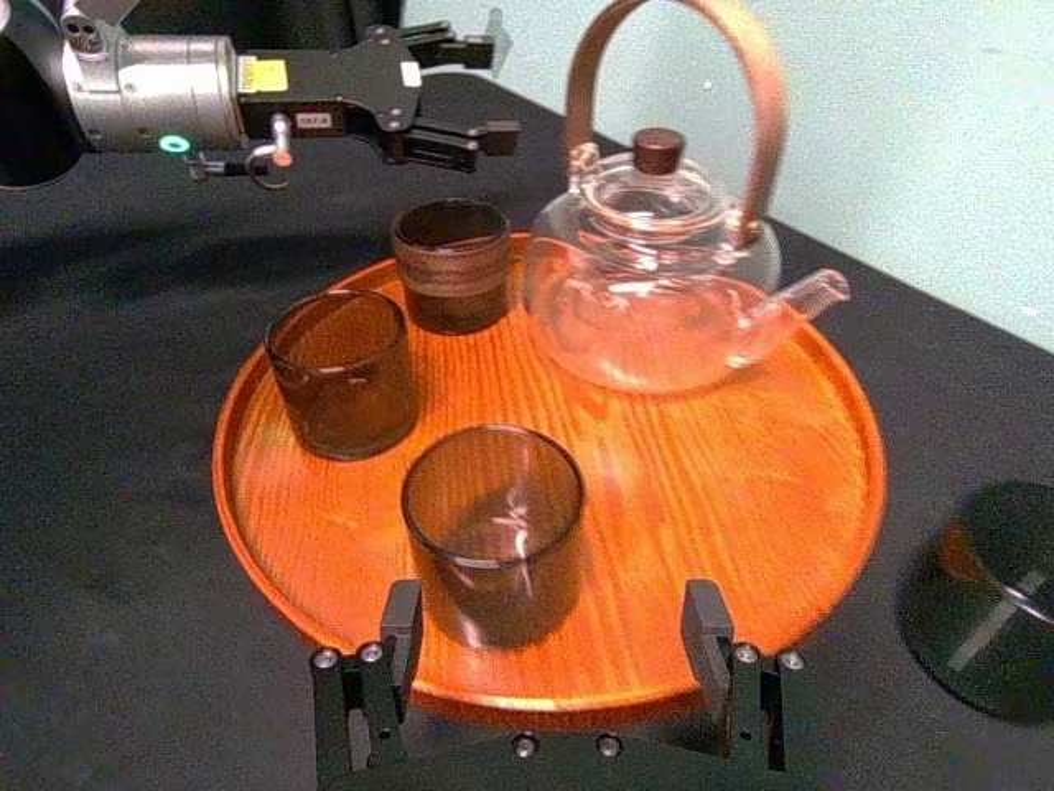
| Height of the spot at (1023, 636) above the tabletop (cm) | 5 |
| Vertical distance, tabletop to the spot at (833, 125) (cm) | 8 |
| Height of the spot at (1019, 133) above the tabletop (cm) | 11 |
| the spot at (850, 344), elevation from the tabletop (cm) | 0 |
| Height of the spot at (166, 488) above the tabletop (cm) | 0 |
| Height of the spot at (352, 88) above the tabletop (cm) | 13 |
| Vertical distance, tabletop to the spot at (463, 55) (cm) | 13 |
